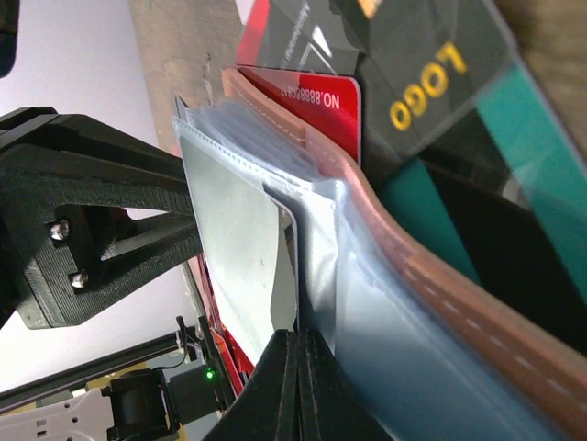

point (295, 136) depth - 3.4 inches
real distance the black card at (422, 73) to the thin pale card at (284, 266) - 2.0 inches
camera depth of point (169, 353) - 31.0 inches
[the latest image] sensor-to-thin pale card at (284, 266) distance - 3.4 inches
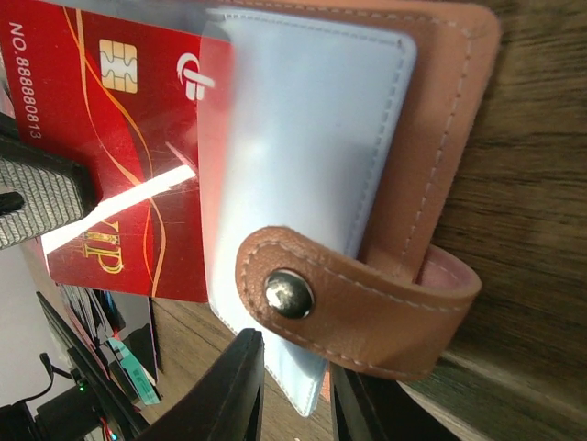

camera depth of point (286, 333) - 2.7 inches
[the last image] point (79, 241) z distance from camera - 4.4 inches
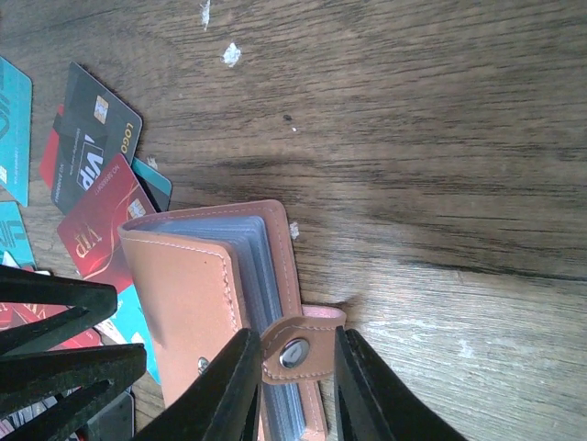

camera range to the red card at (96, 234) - 7.6 inches
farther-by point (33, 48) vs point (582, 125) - 4.0 inches
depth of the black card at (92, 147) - 7.0 inches
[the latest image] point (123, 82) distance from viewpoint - 6.2 inches
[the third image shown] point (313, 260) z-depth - 5.2 inches
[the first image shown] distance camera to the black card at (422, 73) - 2.0 inches
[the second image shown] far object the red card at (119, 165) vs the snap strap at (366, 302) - the red card
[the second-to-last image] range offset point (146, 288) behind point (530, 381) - 2.2 inches
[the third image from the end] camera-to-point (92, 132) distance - 5.5 inches
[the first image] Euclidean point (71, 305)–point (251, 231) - 3.4 inches
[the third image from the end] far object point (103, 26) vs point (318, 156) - point (103, 26)
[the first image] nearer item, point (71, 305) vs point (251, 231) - point (251, 231)
